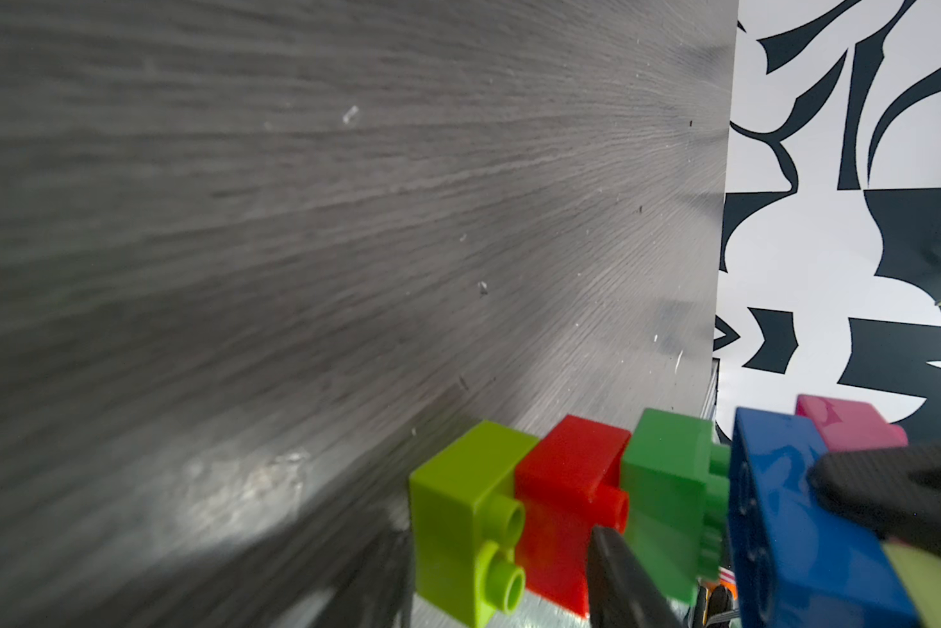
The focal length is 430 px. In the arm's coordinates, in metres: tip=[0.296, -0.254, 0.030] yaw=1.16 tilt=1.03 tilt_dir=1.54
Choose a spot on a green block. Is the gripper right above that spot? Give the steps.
Green block: pixel (469, 517)
Where the gripper would land: (491, 554)
Offset right in the image ≈ -0.007 m
Offset up in the image ≈ 0.013 m
Image right, in the arm's axes = (cos(yaw), sin(yaw)) = (cos(1.16), sin(1.16)) = (0.399, 0.917)
Image up, in the arm's axes = (-sin(yaw), cos(yaw)) = (-0.917, 0.399)
Move = offset right × image right + offset up × image up = -0.007 × (0.399, 0.917) + 0.013 × (-0.917, 0.399) = (-0.015, -0.001) m
Target = tip + move = (0.296, -0.254) + (-0.015, -0.001) = (0.281, -0.255) m
Distance to move = √((-0.015)² + (-0.001)²) = 0.015 m
Lined up (within 0.02 m)? 0.015 < 0.02, so yes
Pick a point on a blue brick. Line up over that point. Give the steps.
Blue brick: pixel (828, 613)
Where the gripper would land: (491, 554)
Offset right in the image ≈ 0.011 m
Offset up in the image ≈ 0.008 m (measured in the arm's xy plane; from this camera angle, the point appears below the landing spot)
Image right, in the arm's axes = (cos(yaw), sin(yaw)) = (cos(1.16), sin(1.16)) = (0.399, 0.917)
Image up, in the arm's axes = (-sin(yaw), cos(yaw)) = (-0.917, 0.399)
Move = offset right × image right + offset up × image up = 0.011 × (0.399, 0.917) + 0.008 × (-0.917, 0.399) = (-0.003, 0.013) m
Target = tip + move = (0.296, -0.254) + (-0.003, 0.013) = (0.293, -0.241) m
Distance to move = √((-0.003)² + 0.013²) = 0.013 m
Lined up before the move (within 0.02 m)? 0.013 < 0.02, so yes
